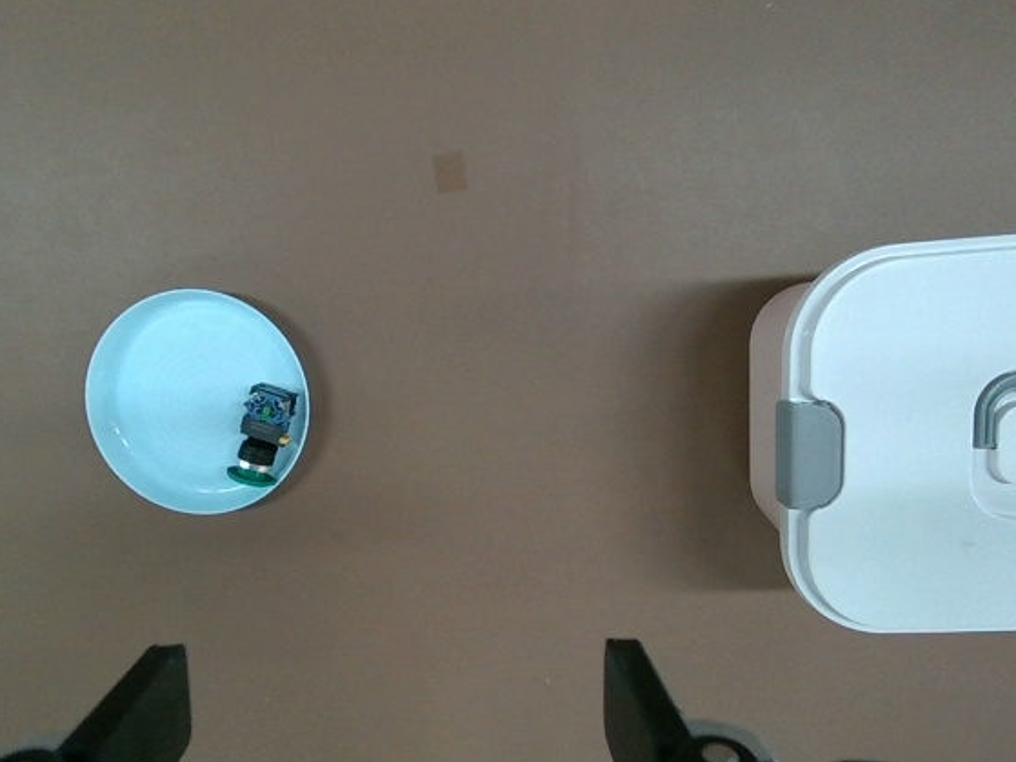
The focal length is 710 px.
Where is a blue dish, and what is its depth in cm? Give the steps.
Location: (131, 401)
Edges: (86, 401), (309, 401)
Span in pixels = 309 - 86 = 223 px
Real span ≈ 18.2 cm
Depth = focal length * real span / span in pixels = 710 * 18.2 / 223 = 57.9 cm
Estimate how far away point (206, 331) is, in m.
0.569
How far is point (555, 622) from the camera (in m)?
0.593
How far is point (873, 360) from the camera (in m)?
0.403
